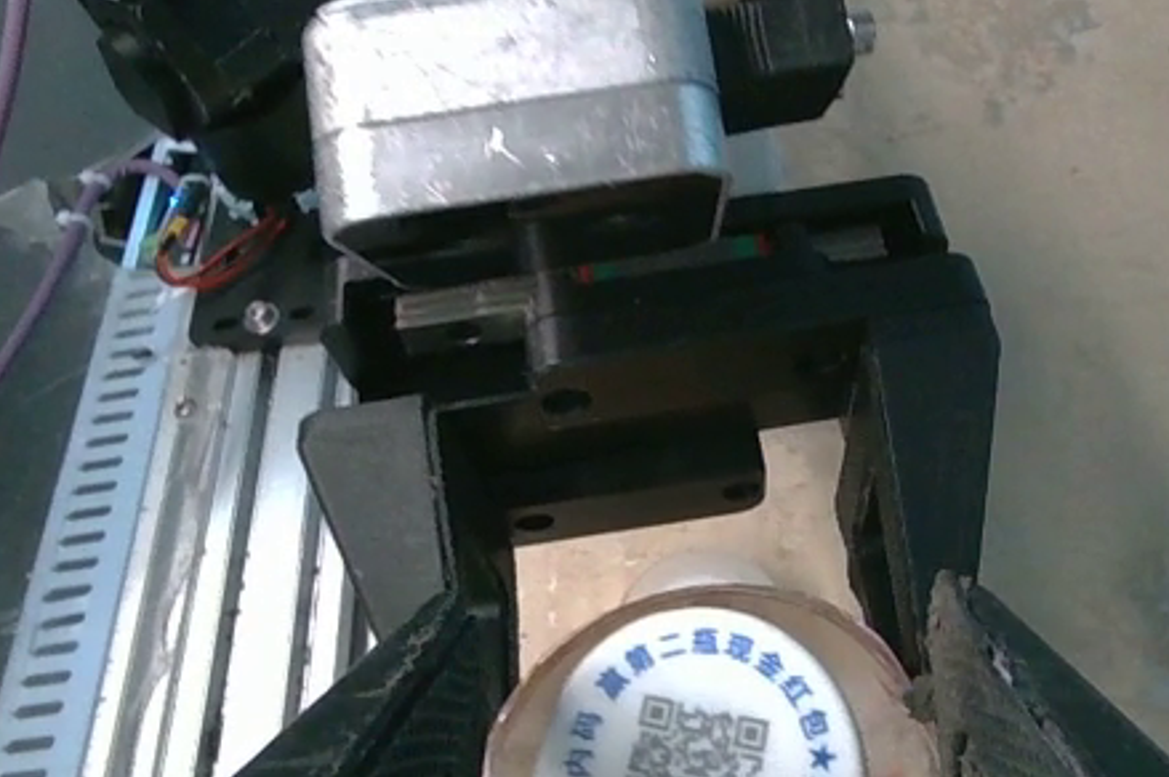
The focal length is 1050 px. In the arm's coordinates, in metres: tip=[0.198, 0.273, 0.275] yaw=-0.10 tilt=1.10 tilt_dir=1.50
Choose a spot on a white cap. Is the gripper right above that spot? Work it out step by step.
White cap: at (699, 765)
Spot straight below the gripper: (707, 645)
Offset right in the picture: about -0.001 m
Offset up in the picture: about -0.010 m
Picture right, in the arm's axes = (cos(yaw), sin(yaw)) = (cos(-0.10), sin(-0.10)) = (0.995, -0.100)
Picture up, in the arm's axes = (-sin(yaw), cos(yaw)) = (0.100, 0.995)
Move = offset right * picture right + offset up * picture up = -0.001 * (0.995, -0.100) + (-0.010) * (0.100, 0.995) = (-0.002, -0.010) m
Target = tip + move = (0.198, 0.273) + (-0.002, -0.010) = (0.196, 0.263) m
Distance to move = sqrt((-0.002)^2 + (-0.010)^2) = 0.010 m
Lined up (within 0.02 m)? 0.010 < 0.02, so yes
